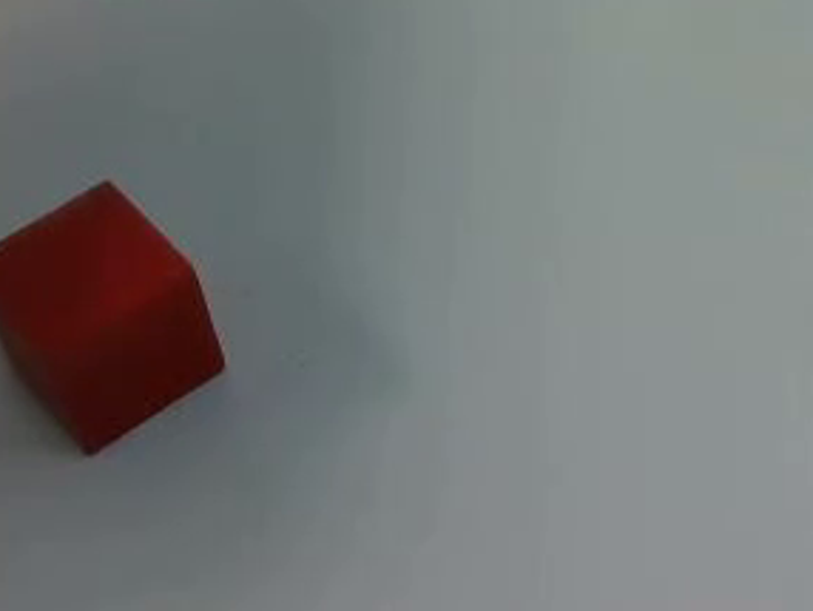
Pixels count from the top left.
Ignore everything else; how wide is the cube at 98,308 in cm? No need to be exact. 6
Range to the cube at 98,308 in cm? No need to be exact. 50
